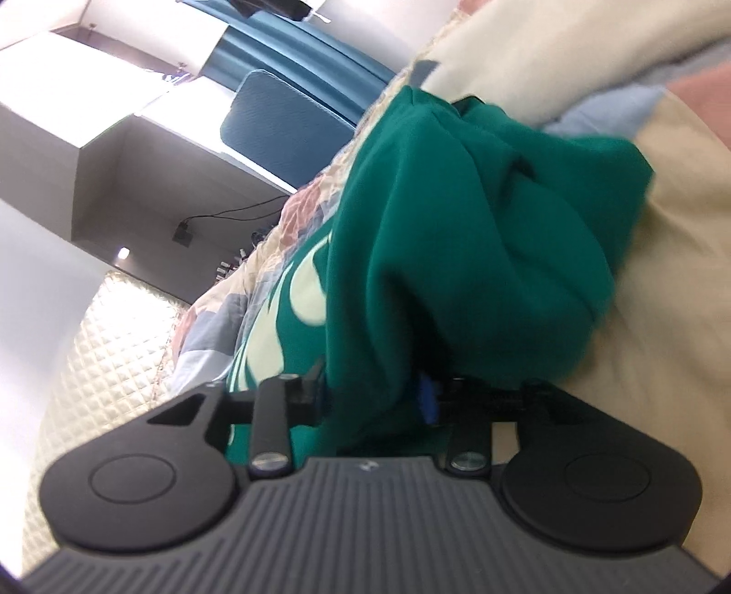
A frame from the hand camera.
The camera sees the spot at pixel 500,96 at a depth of 7.9 inches.
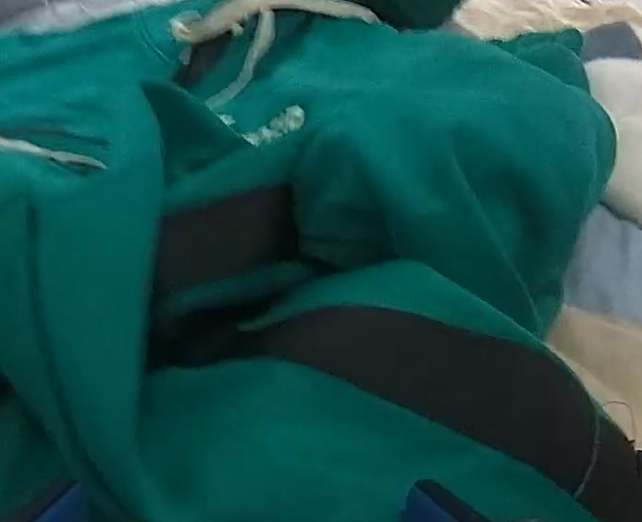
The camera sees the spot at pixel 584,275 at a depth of 12.5 inches.
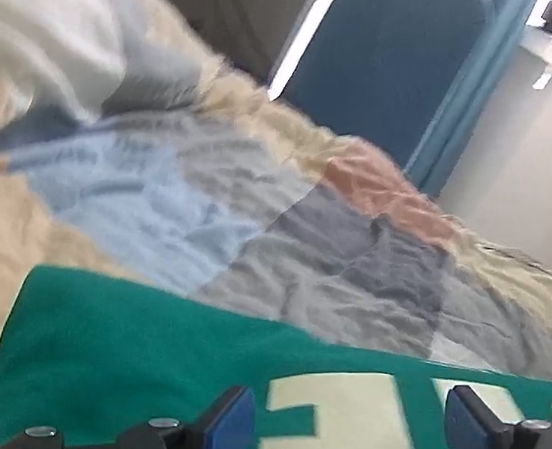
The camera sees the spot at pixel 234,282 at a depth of 18.1 inches.
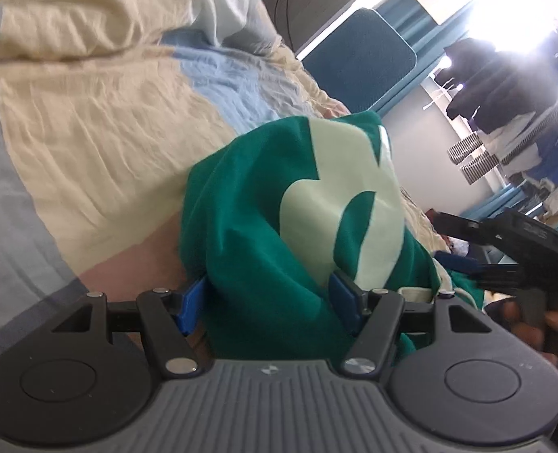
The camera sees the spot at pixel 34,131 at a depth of 6.2 inches.
